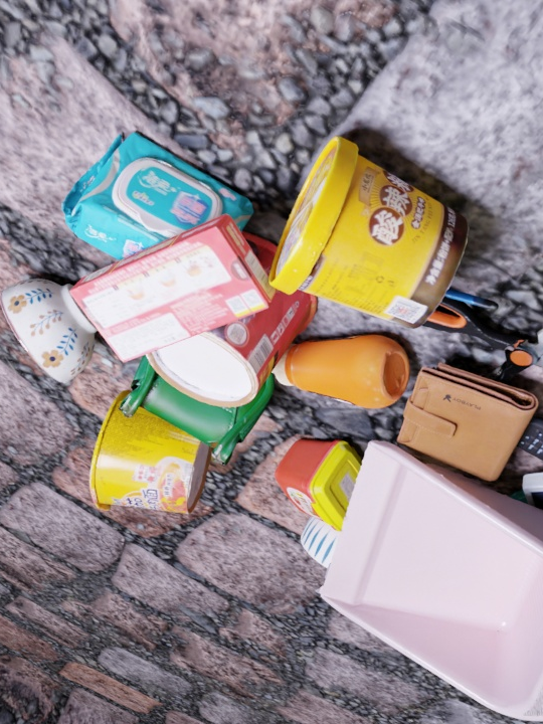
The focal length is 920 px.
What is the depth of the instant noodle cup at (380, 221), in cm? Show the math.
Edge pixels: (293, 206), (453, 276)
Actual span ≈ 12.9 cm
Span in pixels = √((453 - 293)² + (276 - 206)²) = 175 px
Distance from the camera = focal length × actual span / span in pixels = 920 × 12.9 / 175 = 67.8 cm
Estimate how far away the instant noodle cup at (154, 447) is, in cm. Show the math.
Edge pixels: (126, 389), (126, 506)
Actual span ≈ 13.5 cm
Span in pixels = 506 - 389 = 117 px
Distance from the camera = focal length × actual span / span in pixels = 920 × 13.5 / 117 = 106.2 cm
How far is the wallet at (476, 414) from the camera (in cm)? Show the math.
Edge pixels: (409, 396), (519, 442)
Actual span ≈ 10.9 cm
Span in pixels = √((519 - 409)² + (442 - 396)²) = 119 px
Distance from the camera = focal length × actual span / span in pixels = 920 × 10.9 / 119 = 84.3 cm
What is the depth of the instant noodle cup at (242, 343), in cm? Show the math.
Edge pixels: (274, 246), (165, 381)
Actual span ≈ 15.4 cm
Span in pixels = √((274 - 165)² + (381 - 246)²) = 174 px
Distance from the camera = focal length × actual span / span in pixels = 920 × 15.4 / 174 = 81.4 cm
